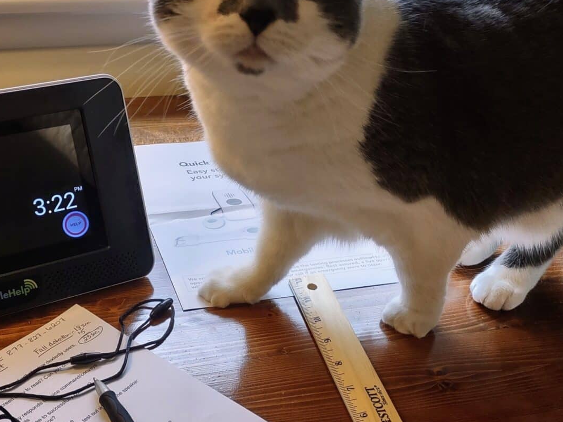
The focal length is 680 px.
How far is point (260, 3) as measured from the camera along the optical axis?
591 mm

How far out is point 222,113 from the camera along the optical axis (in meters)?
0.72

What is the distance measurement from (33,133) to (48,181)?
56mm

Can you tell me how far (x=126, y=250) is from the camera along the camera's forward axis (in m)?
0.81

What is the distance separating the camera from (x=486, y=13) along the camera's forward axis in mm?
772

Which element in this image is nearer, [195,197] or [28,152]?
[28,152]

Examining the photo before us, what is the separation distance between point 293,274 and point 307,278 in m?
0.02

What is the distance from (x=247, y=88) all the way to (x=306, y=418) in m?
0.33

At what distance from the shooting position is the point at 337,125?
2.26ft

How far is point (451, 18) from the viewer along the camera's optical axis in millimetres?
760

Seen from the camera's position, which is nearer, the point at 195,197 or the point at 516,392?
the point at 516,392

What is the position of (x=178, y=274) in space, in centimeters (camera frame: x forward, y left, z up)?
(85, 13, -8)

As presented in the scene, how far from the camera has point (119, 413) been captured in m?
0.62

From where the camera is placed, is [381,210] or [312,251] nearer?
[381,210]

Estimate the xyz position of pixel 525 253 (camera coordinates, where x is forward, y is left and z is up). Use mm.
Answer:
(888, -299, -56)

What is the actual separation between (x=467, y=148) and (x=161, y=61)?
1.61ft

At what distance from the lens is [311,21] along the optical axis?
0.62m

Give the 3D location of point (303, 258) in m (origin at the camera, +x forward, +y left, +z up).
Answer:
(0.90, -0.03, -0.06)

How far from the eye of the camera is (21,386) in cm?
65

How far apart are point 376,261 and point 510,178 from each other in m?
0.22

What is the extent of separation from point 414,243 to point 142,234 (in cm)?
32
